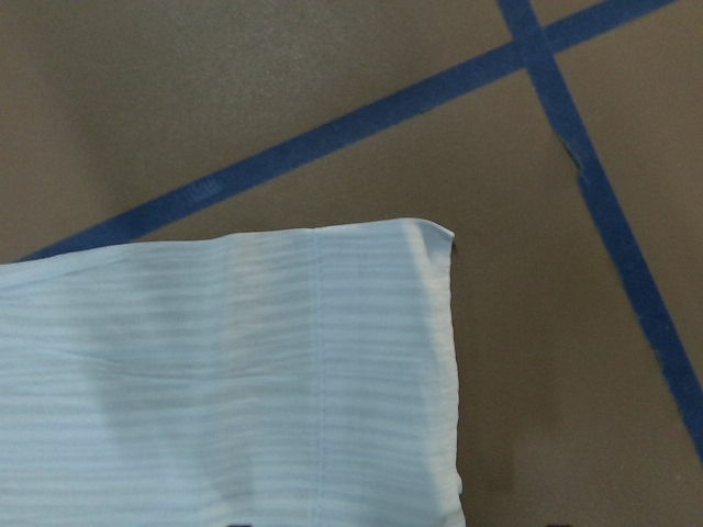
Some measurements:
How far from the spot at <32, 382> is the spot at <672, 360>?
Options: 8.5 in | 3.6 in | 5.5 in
8.5 in
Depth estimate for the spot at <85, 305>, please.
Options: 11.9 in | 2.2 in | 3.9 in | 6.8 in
6.8 in
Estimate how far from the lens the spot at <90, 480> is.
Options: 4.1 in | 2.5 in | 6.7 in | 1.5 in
6.7 in
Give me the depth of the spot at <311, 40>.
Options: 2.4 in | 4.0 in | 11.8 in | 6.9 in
6.9 in
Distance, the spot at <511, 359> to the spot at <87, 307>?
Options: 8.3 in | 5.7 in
5.7 in
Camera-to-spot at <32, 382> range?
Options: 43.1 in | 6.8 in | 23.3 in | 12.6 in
6.8 in
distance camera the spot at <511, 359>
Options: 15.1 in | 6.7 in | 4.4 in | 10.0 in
6.7 in
